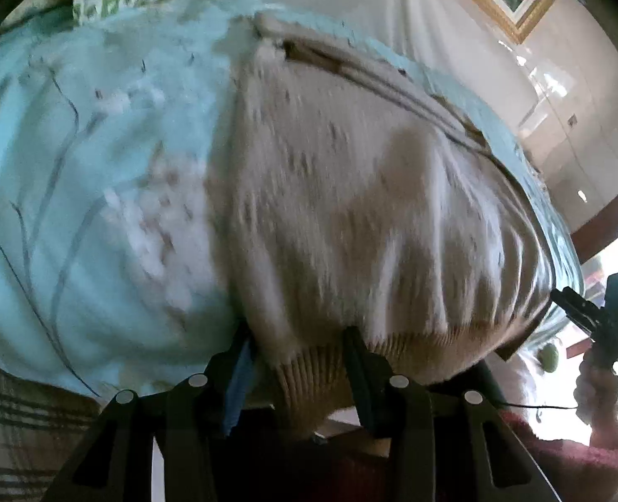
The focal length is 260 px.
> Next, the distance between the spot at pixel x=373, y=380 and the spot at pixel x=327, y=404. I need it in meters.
Roughly 0.054 m
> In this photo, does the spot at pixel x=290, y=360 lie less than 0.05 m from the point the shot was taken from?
No
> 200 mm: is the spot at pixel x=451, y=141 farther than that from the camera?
Yes
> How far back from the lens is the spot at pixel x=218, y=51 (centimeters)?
Roughly 19.6 cm
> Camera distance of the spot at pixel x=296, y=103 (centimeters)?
Roughly 17.5 cm
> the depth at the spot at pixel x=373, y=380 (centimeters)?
Roughly 7.7 cm
